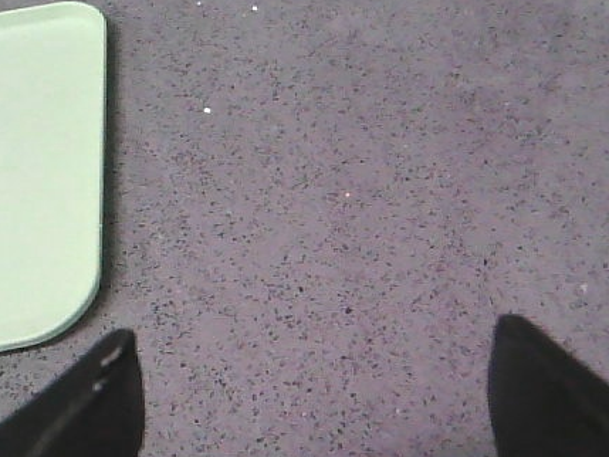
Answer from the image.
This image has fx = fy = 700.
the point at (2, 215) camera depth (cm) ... 39.7
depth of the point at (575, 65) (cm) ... 42.5
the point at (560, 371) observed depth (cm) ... 9.4
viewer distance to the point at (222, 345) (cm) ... 34.2
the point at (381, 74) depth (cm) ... 43.7
